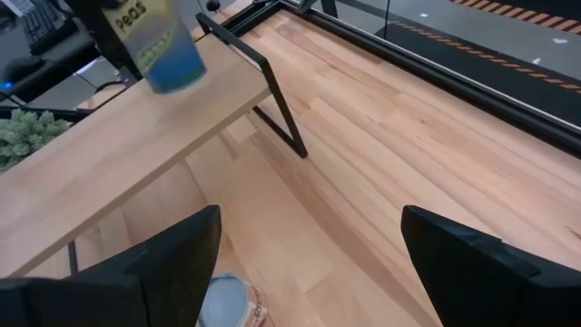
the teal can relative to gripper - 14 cm to the left; 8 cm up; 21 cm forward
